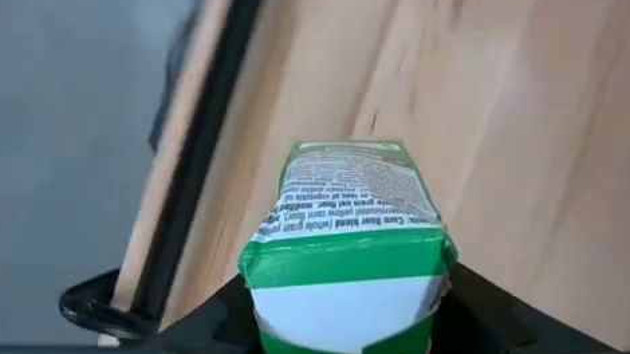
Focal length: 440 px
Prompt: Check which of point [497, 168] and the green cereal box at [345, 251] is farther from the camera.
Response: point [497, 168]

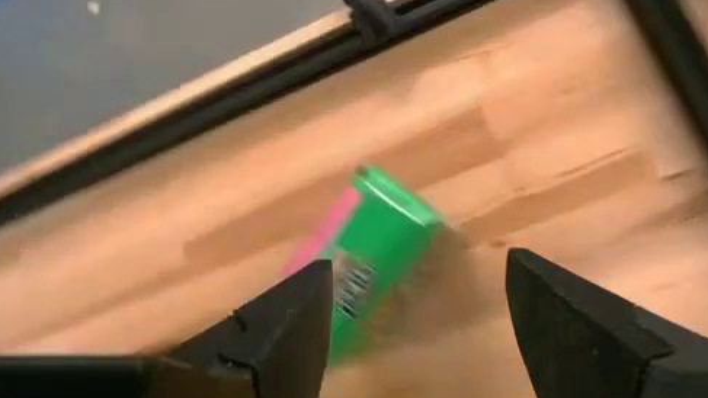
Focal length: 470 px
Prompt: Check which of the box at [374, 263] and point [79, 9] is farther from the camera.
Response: point [79, 9]

